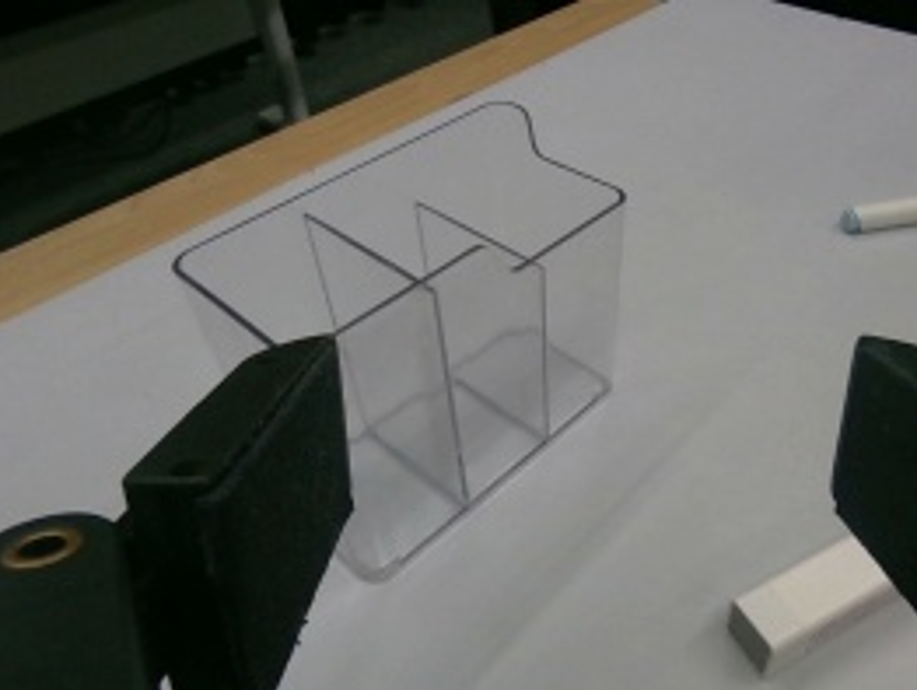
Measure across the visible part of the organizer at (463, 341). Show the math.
Real size ≈ 11.6 cm
Opposite edges: (356, 168), (530, 456)
Size in pixels = √((530 - 356)² + (456 - 168)²) = 336 px
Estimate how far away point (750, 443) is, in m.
0.29
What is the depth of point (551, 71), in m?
0.53
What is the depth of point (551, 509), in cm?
27.1
